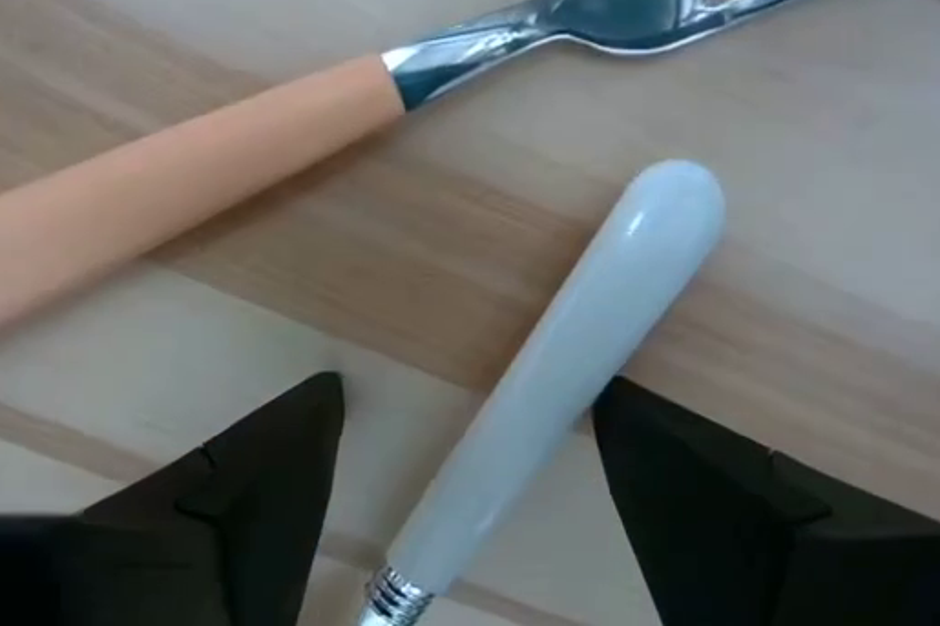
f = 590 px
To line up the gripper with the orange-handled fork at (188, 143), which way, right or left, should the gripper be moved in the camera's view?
left
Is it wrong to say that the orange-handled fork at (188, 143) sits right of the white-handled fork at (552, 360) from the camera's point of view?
yes
